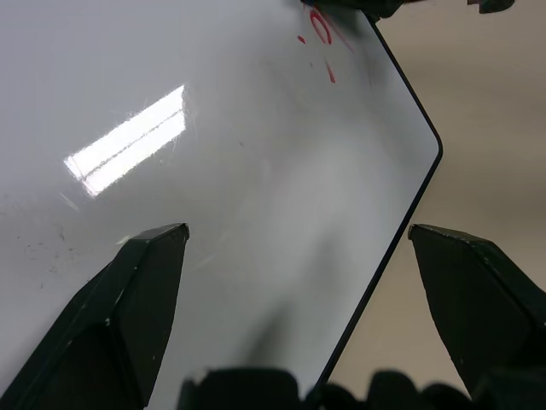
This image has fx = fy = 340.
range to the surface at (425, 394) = 0.06m
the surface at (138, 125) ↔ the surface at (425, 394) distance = 0.11m
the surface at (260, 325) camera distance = 0.13m
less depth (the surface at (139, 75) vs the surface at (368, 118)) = the surface at (139, 75)
